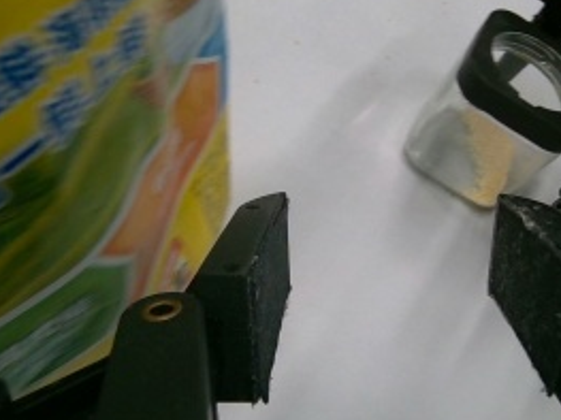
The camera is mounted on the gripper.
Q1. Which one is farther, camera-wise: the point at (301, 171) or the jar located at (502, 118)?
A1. the point at (301, 171)

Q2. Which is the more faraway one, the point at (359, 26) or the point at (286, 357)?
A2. the point at (359, 26)

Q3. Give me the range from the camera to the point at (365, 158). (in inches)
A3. 11.1 inches

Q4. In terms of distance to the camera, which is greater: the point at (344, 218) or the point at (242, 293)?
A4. the point at (344, 218)

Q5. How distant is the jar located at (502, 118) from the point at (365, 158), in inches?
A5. 3.4 inches

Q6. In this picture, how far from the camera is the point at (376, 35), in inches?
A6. 13.3 inches

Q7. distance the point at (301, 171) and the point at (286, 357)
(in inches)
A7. 4.1 inches

